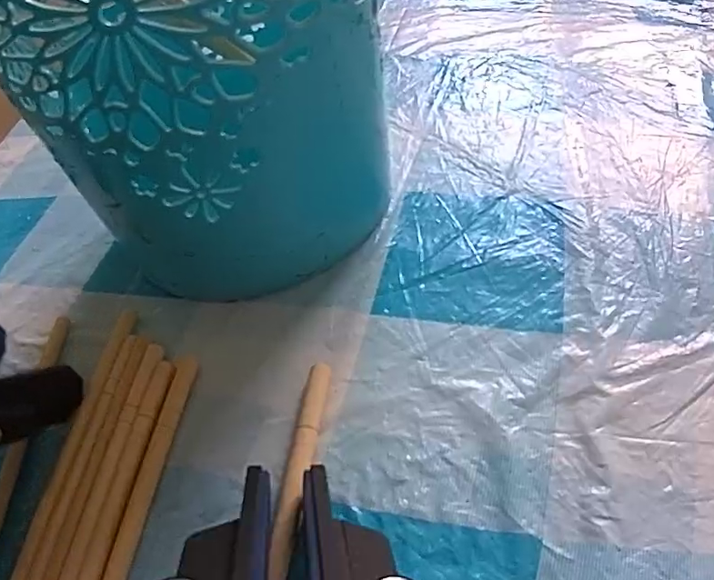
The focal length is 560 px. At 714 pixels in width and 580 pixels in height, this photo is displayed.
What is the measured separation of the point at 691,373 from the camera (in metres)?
0.128

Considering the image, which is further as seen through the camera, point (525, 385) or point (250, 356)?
point (250, 356)

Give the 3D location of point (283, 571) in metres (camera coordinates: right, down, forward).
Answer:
(-0.015, 0.062, 0.111)

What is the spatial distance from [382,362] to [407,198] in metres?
0.068

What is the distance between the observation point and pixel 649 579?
0.096 m

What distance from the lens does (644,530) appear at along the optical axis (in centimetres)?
10.4

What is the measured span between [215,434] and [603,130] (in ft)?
0.591

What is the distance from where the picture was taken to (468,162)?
199mm

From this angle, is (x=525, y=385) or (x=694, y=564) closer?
(x=694, y=564)

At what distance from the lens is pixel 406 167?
203 millimetres

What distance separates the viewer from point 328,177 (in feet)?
0.502

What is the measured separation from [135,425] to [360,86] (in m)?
0.111

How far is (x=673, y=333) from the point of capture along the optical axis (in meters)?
0.137

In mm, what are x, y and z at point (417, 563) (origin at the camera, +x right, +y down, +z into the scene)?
(14, 58, 110)

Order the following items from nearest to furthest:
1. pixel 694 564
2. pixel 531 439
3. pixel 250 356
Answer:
pixel 694 564
pixel 531 439
pixel 250 356

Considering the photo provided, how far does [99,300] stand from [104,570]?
10.0 cm

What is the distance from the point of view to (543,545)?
108 millimetres

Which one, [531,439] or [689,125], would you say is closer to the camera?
[531,439]

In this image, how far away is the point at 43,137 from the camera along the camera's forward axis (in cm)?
13.2

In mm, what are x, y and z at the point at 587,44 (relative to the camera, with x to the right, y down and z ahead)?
(120, -127, 250)

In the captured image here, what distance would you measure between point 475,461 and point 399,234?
81 mm

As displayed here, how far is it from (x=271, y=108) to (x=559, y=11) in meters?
0.236

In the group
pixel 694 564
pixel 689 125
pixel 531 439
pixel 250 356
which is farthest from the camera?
pixel 689 125
